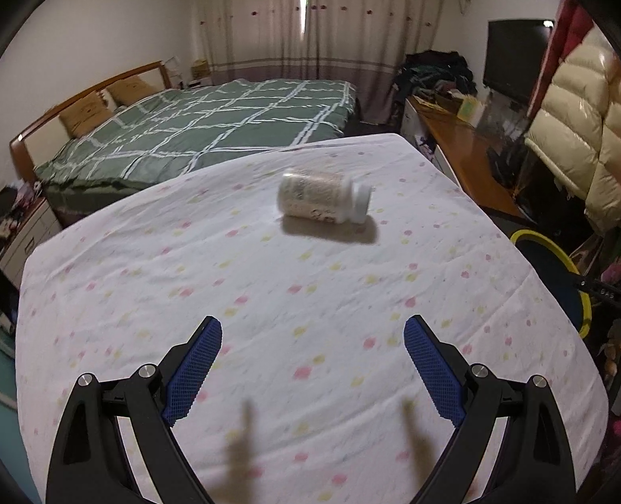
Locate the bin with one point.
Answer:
[528,236]

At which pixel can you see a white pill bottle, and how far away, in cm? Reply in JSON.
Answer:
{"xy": [320, 200], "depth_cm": 21.2}

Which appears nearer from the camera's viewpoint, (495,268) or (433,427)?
(433,427)

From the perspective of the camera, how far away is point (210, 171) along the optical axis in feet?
0.875

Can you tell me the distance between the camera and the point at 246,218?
0.791 ft

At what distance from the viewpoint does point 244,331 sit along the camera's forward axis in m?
0.163

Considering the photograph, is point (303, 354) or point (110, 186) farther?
point (110, 186)

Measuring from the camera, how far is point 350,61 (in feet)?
6.822

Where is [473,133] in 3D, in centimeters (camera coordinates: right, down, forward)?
(97.0, -71.2, 110.0)

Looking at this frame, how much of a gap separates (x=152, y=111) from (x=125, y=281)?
2024mm

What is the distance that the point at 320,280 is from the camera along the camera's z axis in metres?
0.193

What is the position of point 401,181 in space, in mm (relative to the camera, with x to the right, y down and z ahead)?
(114, -88, 285)

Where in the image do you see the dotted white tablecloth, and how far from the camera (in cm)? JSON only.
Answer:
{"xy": [232, 295], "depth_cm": 18.2}

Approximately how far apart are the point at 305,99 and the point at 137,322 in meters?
1.417

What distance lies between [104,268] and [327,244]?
233 millimetres

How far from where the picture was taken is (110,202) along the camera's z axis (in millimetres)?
775

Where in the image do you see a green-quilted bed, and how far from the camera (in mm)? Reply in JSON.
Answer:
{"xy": [200, 124], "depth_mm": 1002}

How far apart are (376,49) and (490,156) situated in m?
2.087

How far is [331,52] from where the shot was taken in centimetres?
203.9

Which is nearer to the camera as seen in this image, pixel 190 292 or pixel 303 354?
pixel 303 354

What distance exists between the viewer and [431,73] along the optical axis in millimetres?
1468
